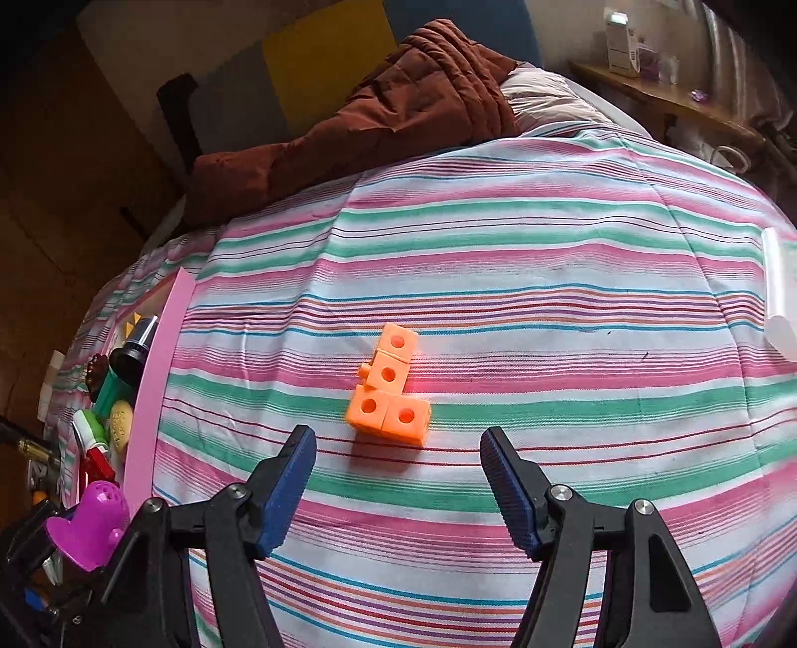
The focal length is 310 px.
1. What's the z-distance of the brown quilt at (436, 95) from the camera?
I'd say 0.279 m.
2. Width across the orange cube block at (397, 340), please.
I'd put it at 0.020 m.
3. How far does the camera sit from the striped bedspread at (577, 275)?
That's 0.174 m.
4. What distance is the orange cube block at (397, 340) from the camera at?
I'd estimate 0.169 m.
